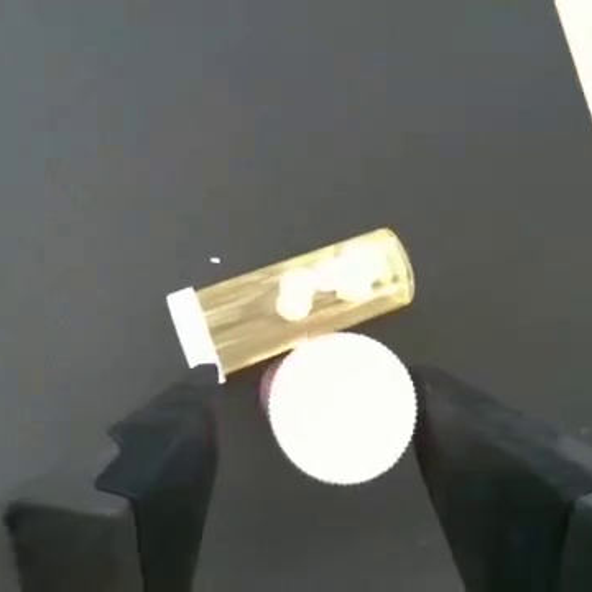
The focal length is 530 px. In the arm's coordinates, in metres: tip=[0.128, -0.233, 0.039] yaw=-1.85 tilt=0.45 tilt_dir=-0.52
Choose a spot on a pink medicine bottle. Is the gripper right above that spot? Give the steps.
Pink medicine bottle: at (341, 408)
Going straight down, the gripper lands at: (308, 394)
Gap right in the image ~ 0.003 m
Gap up in the image ~ -0.002 m
Image right, in the arm's axes = (cos(yaw), sin(yaw)) = (cos(-1.85), sin(-1.85)) = (-0.276, -0.961)
Image up, in the arm's axes = (-sin(yaw), cos(yaw)) = (0.961, -0.276)
Move = gap right * image right + gap up * image up = 0.003 * (-0.276, -0.961) + (-0.002) * (0.961, -0.276) = (-0.003, -0.002) m
New position = tip + move = (0.128, -0.233) + (-0.003, -0.002) = (0.125, -0.235) m
Distance to move = sqrt((-0.003)**2 + (-0.002)**2) = 0.004 m
Lined up (within 0.02 m)? 0.004 < 0.02, so yes
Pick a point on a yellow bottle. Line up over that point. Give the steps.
Yellow bottle: at (296, 305)
Going straight down, the gripper lands at: (308, 394)
Gap right in the image ~ 0.002 m
Gap up in the image ~ 0.020 m
Image right, in the arm's axes = (cos(yaw), sin(yaw)) = (cos(-1.85), sin(-1.85)) = (-0.276, -0.961)
Image up, in the arm's axes = (-sin(yaw), cos(yaw)) = (0.961, -0.276)
Move = gap right * image right + gap up * image up = 0.002 * (-0.276, -0.961) + 0.020 * (0.961, -0.276) = (0.019, -0.007) m
New position = tip + move = (0.128, -0.233) + (0.019, -0.007) = (0.147, -0.240) m
Distance to move = sqrt(0.019**2 + (-0.007)**2) = 0.02025 m
Lined up to begin with (within 0.02 m)? 0.02025 >= 0.02, so no
